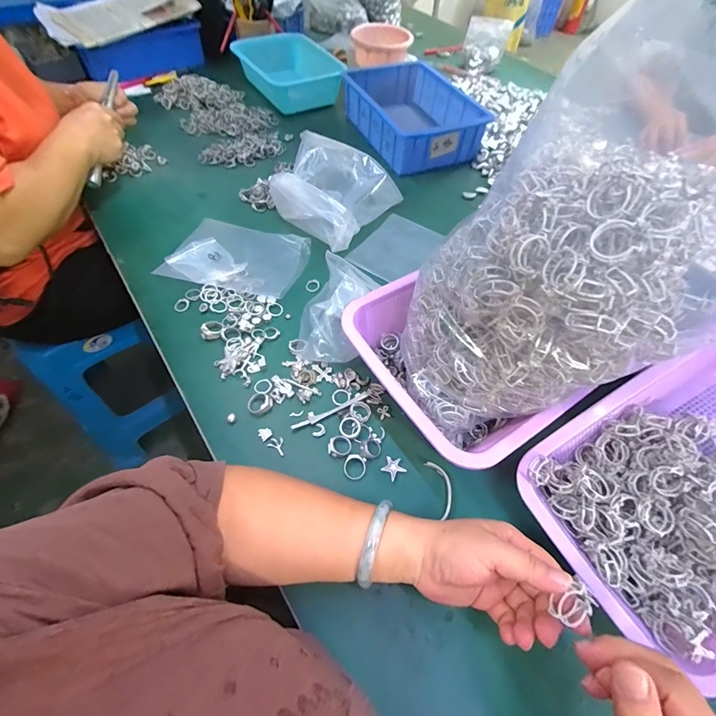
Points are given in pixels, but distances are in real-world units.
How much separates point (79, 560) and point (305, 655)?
0.150 meters

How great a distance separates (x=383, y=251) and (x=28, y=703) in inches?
23.03

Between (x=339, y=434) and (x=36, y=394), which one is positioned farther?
(x=36, y=394)

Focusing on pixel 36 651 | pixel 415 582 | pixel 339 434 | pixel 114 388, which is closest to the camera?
pixel 36 651

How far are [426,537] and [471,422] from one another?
13.3cm

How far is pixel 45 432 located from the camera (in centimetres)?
107.8

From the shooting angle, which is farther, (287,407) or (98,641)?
(287,407)

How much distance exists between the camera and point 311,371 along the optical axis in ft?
1.449

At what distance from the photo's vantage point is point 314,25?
1.125 metres

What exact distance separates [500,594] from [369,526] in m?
0.118

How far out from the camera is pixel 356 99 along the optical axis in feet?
2.497

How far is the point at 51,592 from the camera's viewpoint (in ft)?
0.519

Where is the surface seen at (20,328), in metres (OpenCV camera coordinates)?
(-0.606, -0.053, 0.647)

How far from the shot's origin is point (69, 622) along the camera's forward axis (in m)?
0.153

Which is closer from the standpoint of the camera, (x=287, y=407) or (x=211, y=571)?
(x=211, y=571)

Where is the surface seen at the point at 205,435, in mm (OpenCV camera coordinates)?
(-167, 85, 395)

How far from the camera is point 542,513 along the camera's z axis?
31.8cm

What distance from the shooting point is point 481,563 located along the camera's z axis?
252 mm

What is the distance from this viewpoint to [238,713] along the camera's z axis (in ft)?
0.573

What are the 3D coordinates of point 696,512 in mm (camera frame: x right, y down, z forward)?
(268, 122, 284)

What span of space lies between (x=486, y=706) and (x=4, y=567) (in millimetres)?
340

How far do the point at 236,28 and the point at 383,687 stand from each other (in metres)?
1.288

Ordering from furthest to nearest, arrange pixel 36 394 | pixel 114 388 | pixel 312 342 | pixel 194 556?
pixel 36 394 → pixel 114 388 → pixel 312 342 → pixel 194 556
